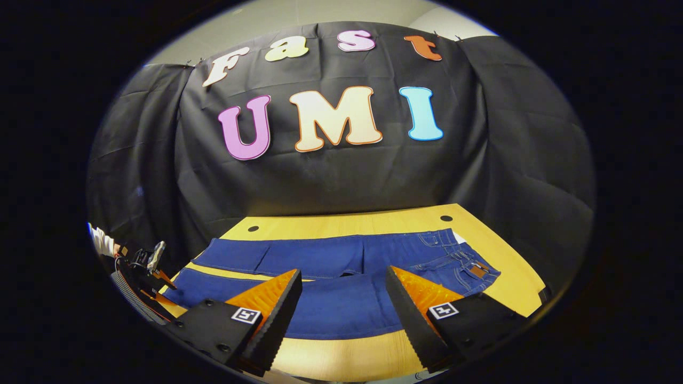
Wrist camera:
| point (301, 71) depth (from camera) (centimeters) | 56.4 |
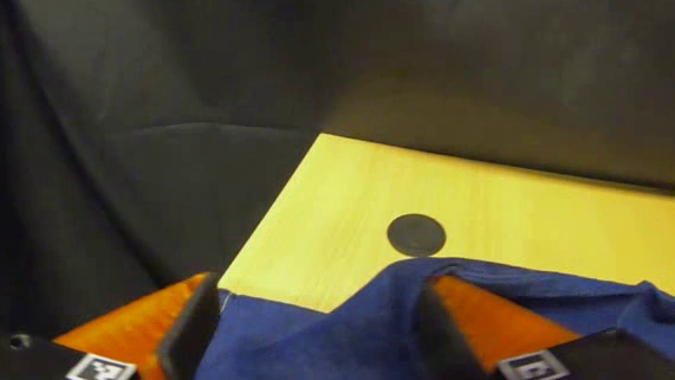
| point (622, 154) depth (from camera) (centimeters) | 34.5 |
